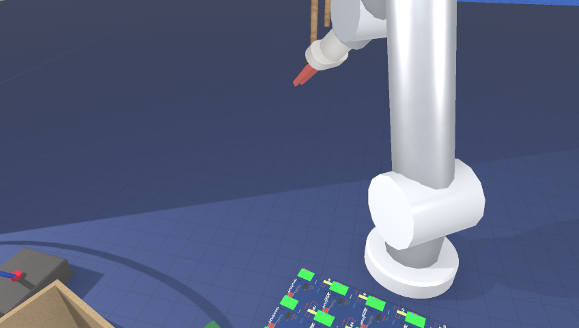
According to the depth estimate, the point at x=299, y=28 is 189.3 centimeters from the camera.
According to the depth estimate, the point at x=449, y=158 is 47.6 centimeters from the camera.
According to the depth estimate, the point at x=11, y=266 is 55.2 centimeters from the camera.
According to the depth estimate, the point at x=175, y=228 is 67.3 centimeters from the camera.
